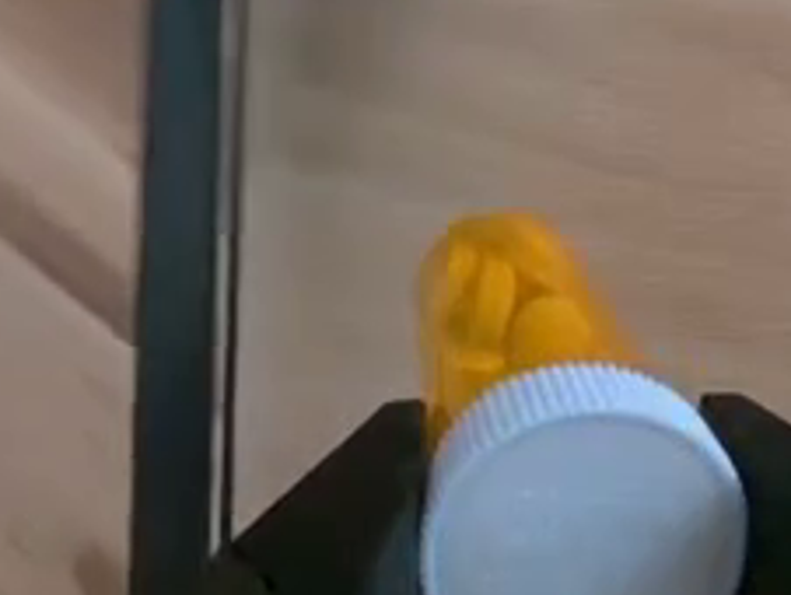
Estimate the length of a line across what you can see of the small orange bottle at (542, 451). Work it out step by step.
Actual size ~ 2.2 cm
Endpoints: (435, 451), (722, 451)
Apparent size = 722 - 435 = 287 px
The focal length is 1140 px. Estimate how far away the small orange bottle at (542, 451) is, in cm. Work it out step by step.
Depth = focal length * actual size / apparent size = 1140 * 2.2 / 287 = 8.7 cm
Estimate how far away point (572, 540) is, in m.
0.09
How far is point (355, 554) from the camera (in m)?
0.07
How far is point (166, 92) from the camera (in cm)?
14.9
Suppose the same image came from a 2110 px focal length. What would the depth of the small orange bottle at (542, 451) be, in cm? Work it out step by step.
Depth = focal length * actual size / apparent size = 2110 * 2.2 / 287 = 16.2 cm
